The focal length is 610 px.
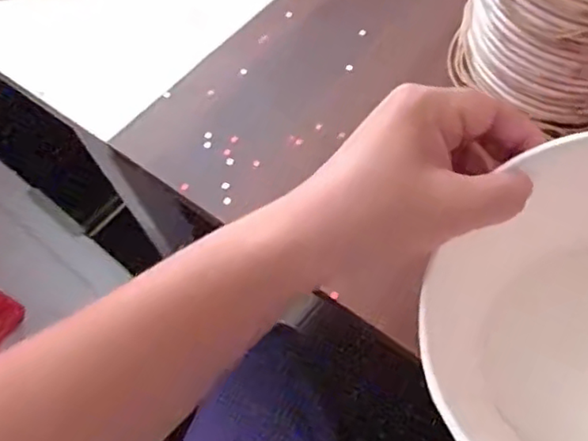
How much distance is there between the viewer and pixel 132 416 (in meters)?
0.29

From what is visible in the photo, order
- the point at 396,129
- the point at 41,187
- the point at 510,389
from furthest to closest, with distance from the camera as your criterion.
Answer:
the point at 41,187
the point at 510,389
the point at 396,129

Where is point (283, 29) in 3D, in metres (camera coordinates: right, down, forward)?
(-0.004, -0.164, 0.534)

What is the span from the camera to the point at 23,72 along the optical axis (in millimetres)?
548

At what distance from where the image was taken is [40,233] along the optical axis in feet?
3.84

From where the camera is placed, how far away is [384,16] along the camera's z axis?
1.745 ft

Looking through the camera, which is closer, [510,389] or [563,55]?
[510,389]

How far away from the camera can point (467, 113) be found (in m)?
0.26

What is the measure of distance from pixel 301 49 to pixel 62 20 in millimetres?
213

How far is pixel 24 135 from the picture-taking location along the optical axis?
3.501 ft

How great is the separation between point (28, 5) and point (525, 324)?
50.8 cm

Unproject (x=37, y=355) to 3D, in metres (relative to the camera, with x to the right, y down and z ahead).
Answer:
(-0.107, 0.058, 0.285)

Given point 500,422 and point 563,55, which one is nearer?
point 500,422

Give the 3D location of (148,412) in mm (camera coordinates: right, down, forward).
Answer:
(-64, 88, 296)

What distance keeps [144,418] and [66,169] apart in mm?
914

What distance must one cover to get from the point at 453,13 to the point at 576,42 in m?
0.15

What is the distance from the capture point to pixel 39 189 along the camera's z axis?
112.6 centimetres

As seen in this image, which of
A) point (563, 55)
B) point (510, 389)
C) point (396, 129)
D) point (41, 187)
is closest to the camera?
point (396, 129)

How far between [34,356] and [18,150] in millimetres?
865

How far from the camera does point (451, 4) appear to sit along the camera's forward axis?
52.5 centimetres

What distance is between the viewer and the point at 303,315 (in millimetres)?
563
